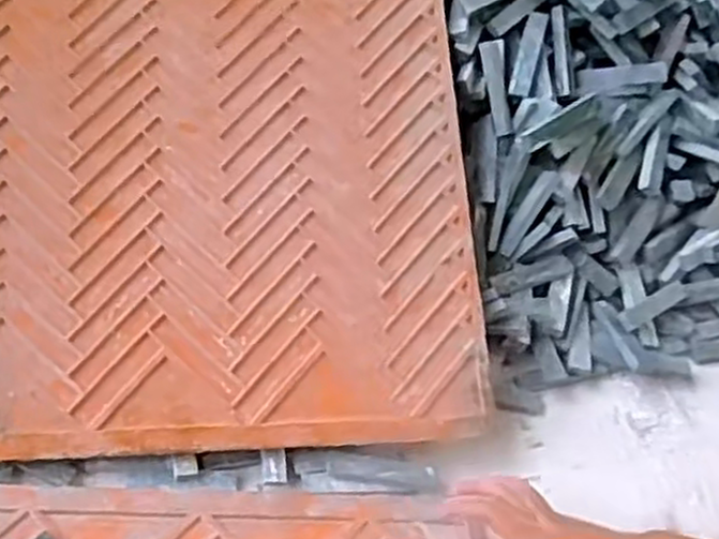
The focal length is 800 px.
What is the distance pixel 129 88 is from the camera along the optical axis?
0.480 metres

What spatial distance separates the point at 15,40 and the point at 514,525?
0.394m

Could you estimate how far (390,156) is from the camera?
52.0 centimetres

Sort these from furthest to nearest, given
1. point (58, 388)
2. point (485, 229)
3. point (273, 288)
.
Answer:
1. point (485, 229)
2. point (273, 288)
3. point (58, 388)

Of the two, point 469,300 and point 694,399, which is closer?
point 469,300

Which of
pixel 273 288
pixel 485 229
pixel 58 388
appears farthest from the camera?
pixel 485 229

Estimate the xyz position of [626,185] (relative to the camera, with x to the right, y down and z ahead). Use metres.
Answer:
(0.173, -0.058, 0.600)

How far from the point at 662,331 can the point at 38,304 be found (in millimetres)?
421

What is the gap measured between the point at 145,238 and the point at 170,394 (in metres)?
0.094

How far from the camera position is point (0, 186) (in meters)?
0.442

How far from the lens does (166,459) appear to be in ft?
1.473

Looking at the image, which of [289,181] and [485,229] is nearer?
[289,181]

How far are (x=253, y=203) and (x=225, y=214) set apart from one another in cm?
1.9

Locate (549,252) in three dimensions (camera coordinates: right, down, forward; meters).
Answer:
(0.121, -0.012, 0.582)

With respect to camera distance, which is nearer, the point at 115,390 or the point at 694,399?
the point at 115,390

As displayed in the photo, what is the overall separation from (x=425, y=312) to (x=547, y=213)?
0.128 meters

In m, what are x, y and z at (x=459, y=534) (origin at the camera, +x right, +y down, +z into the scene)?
(0.051, 0.147, 0.472)

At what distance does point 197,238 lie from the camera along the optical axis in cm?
47.4

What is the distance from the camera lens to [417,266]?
50.9 cm

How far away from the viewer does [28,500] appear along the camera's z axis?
41.7 centimetres

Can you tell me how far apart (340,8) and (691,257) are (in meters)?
0.298

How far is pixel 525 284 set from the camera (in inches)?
22.32

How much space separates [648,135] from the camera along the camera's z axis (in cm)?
61.2
